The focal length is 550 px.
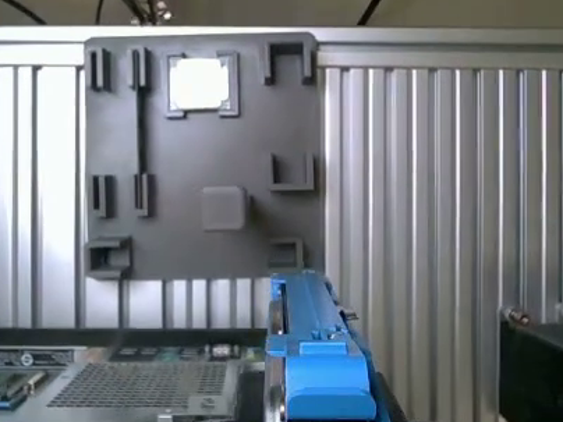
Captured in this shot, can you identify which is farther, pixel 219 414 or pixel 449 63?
pixel 449 63

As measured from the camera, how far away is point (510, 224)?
505mm

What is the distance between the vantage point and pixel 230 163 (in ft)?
1.598

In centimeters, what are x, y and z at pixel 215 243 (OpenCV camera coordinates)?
(-5.9, 2.8, 49.1)

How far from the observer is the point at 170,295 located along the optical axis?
49.8 centimetres

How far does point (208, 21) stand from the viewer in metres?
1.306

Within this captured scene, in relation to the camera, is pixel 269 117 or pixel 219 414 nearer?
pixel 219 414

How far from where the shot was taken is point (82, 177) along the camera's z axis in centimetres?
49.6

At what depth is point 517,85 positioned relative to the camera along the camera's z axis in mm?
501

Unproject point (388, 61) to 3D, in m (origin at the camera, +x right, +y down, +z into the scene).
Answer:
(0.097, -0.136, 0.493)

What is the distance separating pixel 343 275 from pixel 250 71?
0.202 m

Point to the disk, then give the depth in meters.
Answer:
(305, 361), 0.108 meters

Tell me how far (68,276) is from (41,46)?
0.688ft

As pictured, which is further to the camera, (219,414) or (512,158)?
(512,158)

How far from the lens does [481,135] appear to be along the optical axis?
0.502 metres

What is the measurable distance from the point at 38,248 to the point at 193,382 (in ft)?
0.660

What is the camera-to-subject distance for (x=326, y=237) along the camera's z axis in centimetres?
50.0

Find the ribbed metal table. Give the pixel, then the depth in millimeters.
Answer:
[480, 185], 505 millimeters

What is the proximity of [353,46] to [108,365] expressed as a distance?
0.344 m
